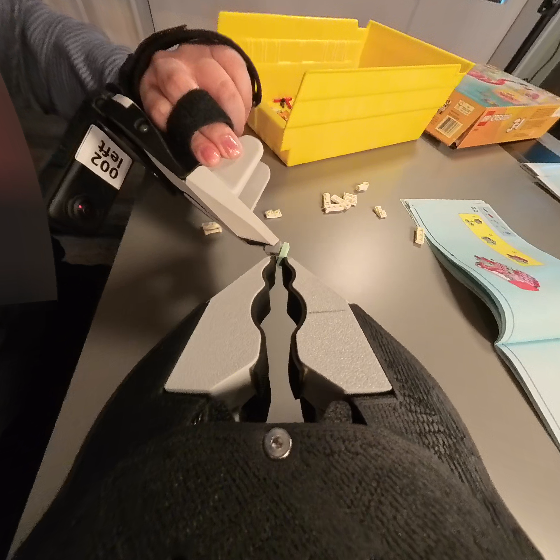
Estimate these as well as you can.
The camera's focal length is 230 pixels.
Pick the nearer of the yellow bin at 348,99 and the toy box at 500,105. The yellow bin.
Check if the open booklet at 500,272 is closer to camera than pixel 292,83. Write 1 for yes and 0 for no. 1
Looking at this photo, what's the depth of pixel 59,372? Looks like 226mm.
Does pixel 453,106 appear closer to the camera than pixel 109,556 in this picture? Write 1 for yes and 0 for no. 0
Give the depth of pixel 159,141 relative to the camera. It's 139mm away.
How far is pixel 163,236 from me, looking through this camera? Pixel 163,236 sits about 218mm away.
